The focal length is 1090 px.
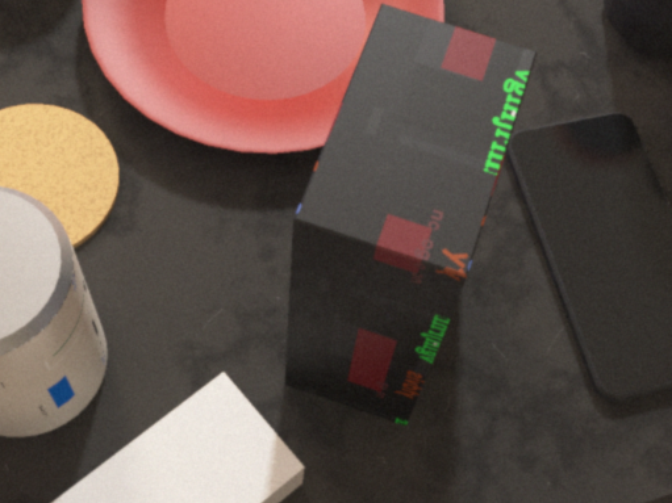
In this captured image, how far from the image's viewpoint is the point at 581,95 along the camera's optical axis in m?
0.602

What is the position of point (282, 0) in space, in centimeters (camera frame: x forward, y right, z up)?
(61.3, -3.0, 14.1)

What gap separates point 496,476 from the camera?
0.506 metres

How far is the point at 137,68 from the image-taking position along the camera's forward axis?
0.575 m

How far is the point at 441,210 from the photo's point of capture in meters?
0.369

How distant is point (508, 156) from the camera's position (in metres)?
0.578

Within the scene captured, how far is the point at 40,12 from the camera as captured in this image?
60.4 cm

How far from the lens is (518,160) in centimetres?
57.2

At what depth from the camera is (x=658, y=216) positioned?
1.845ft

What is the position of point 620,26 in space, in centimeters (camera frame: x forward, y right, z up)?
(61.0, 16.0, 12.7)

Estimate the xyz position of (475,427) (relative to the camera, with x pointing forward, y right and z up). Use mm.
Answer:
(516, 66, -84)

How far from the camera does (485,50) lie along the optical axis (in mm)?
399
